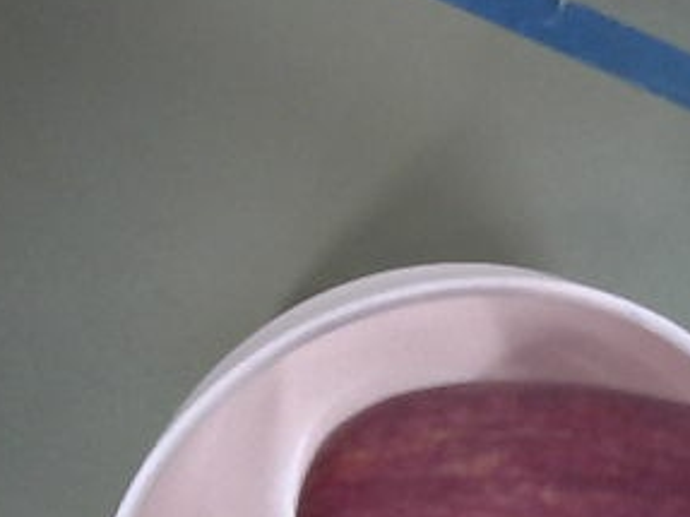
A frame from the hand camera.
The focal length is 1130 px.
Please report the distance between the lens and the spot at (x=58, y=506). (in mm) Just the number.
233
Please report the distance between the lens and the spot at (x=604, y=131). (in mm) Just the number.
221
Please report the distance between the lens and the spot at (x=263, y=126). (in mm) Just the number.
215
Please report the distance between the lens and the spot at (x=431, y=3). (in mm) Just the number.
212
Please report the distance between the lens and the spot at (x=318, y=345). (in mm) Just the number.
207
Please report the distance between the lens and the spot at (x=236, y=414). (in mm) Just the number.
201
